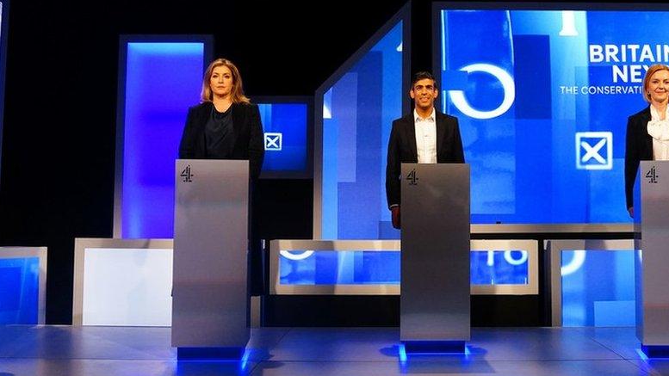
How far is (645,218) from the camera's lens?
3517mm

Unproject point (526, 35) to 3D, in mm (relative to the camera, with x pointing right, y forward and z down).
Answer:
(1342, 5324, -1066)

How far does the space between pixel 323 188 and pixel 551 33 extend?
1933 millimetres

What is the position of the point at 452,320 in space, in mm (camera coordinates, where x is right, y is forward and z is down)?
(559, 3617, 629)

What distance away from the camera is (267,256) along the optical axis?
4.86 m

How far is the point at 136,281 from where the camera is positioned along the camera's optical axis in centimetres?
494

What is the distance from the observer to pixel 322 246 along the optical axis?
15.8 ft

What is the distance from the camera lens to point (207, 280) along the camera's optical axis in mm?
3346

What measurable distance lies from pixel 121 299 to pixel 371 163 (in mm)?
1936

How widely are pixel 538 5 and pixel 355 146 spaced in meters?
1.61

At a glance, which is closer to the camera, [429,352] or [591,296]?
[429,352]

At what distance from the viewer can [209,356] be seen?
3.44m

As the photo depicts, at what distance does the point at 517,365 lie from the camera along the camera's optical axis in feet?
11.0

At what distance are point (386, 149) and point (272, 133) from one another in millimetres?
848

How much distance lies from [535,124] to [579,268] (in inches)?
41.3

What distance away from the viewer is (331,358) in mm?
3526

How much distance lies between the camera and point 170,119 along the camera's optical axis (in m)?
5.37

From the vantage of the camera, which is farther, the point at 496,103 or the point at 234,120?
the point at 496,103

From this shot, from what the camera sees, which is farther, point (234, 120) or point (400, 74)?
point (400, 74)

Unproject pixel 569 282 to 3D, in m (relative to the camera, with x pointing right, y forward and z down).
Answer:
(1.50, 4.88, 0.60)

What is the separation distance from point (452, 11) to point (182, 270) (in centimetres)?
295
